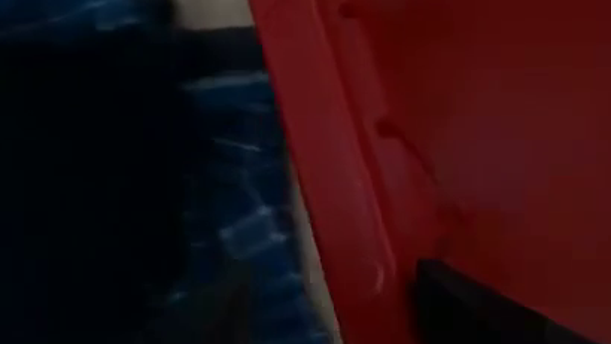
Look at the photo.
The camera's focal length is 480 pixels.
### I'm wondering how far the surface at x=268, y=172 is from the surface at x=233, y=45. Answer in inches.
Best guess: 3.2 in.

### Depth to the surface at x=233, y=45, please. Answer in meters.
That's 0.294 m.

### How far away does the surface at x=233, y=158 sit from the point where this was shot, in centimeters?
27.4 cm.

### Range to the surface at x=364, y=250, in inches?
Roughly 4.1 in from the viewpoint.

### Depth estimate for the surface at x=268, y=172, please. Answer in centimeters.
The camera is 27.4 cm from the surface at x=268, y=172.

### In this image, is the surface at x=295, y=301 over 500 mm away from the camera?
no

